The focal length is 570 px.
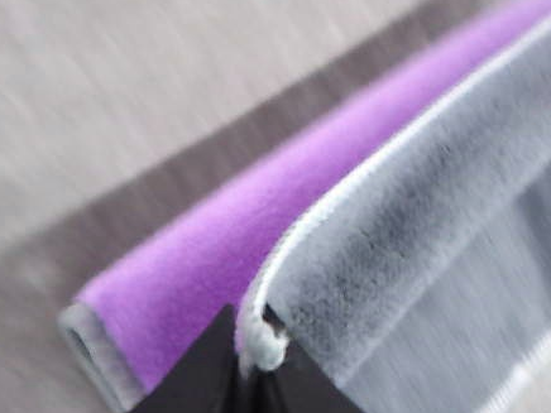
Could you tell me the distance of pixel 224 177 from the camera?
18.7 cm

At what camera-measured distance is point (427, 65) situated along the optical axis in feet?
0.777

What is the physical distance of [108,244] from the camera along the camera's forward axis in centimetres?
16.5

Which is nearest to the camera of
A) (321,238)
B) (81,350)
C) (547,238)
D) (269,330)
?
(269,330)

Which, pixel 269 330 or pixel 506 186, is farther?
pixel 506 186

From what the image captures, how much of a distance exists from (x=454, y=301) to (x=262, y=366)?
5.54 inches

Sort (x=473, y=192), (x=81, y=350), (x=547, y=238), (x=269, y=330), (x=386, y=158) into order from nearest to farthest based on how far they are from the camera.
(x=269, y=330)
(x=81, y=350)
(x=386, y=158)
(x=473, y=192)
(x=547, y=238)

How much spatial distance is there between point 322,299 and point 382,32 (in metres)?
0.116

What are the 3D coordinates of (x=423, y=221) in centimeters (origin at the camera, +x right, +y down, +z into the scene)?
(5.4, 0.5, 21.3)

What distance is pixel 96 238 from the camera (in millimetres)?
164

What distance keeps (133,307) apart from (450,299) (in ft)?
0.400

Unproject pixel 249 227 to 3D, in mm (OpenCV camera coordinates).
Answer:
(-8, 7, 183)

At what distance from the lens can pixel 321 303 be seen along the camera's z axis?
17.8cm

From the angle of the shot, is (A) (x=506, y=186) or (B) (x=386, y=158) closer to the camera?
(B) (x=386, y=158)

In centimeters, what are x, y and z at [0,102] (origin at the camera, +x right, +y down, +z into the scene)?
(-7.7, -2.9, 15.7)

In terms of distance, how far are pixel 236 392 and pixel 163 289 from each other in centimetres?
6.4

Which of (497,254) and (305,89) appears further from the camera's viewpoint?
(497,254)

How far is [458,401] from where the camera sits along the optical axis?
216 mm

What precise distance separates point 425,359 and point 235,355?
125 millimetres

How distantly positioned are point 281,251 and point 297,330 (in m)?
0.040

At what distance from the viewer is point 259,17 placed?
205 millimetres

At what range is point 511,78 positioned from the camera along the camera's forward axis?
0.234 meters

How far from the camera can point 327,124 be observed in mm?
209
